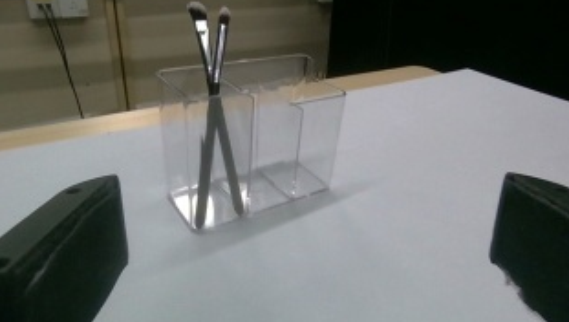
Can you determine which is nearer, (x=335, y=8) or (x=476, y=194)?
(x=476, y=194)

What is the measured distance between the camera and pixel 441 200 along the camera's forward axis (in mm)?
341

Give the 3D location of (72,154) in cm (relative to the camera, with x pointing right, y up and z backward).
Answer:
(-19.5, 0.6, -35.6)

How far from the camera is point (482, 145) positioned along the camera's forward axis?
440mm

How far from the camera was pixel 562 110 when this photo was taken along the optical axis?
0.554 metres

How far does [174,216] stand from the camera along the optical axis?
291 millimetres

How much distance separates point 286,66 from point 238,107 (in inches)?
3.74

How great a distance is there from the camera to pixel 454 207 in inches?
13.07

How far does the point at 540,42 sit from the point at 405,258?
1052mm

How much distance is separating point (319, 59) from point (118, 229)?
1.987m

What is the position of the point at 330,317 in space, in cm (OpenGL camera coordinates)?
(2.6, -8.9, -22.5)

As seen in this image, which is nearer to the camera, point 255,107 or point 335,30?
point 255,107

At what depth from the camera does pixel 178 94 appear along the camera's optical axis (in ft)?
0.766

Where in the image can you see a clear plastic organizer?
(282, 138)

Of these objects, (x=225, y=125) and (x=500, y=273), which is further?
(x=500, y=273)

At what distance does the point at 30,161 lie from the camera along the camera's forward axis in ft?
1.109

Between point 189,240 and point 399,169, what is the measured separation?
0.695 ft

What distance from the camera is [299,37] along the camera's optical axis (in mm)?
1855
